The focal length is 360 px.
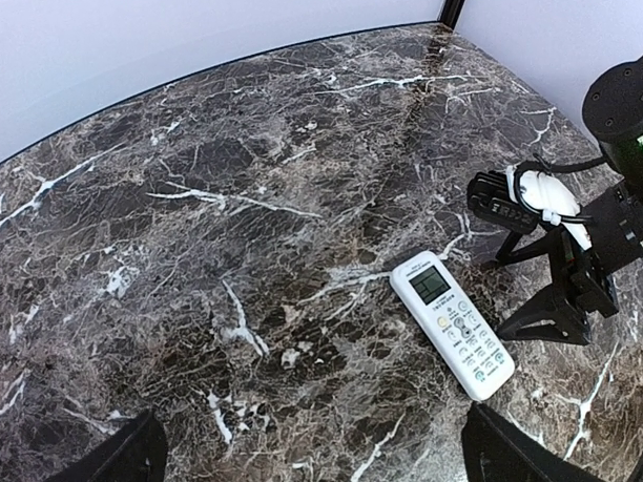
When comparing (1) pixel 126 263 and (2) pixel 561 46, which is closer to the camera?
(1) pixel 126 263

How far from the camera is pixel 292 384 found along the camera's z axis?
25.2 cm

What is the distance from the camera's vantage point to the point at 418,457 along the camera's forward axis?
23.3 centimetres

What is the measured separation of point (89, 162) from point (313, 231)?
260 millimetres

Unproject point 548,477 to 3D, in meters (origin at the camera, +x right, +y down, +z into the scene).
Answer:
(0.047, 0.048, 0.052)

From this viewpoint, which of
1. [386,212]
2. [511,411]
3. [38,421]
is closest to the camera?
[38,421]

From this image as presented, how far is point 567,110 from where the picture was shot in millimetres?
556

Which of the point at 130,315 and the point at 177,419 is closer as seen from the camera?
the point at 177,419

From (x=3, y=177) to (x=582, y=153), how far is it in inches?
32.24

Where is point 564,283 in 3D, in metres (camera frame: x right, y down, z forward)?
(0.166, 0.028, 0.207)

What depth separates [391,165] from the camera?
1.246 feet

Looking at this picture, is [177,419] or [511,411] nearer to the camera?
[177,419]

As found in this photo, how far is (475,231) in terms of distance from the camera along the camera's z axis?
34.9cm

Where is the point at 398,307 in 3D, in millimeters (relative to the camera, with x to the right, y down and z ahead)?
(65, 55, 296)

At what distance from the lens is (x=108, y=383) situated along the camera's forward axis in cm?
22.9

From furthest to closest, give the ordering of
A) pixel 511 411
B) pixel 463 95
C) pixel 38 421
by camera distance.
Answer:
pixel 463 95 > pixel 511 411 > pixel 38 421

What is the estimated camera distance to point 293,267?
303 mm

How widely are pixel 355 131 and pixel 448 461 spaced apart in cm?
34.5

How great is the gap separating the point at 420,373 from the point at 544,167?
185mm

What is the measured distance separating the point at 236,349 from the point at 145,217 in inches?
5.95

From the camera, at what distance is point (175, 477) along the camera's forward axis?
0.204 meters

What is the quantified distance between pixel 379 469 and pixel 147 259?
0.832 ft

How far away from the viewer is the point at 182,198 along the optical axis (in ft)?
1.062
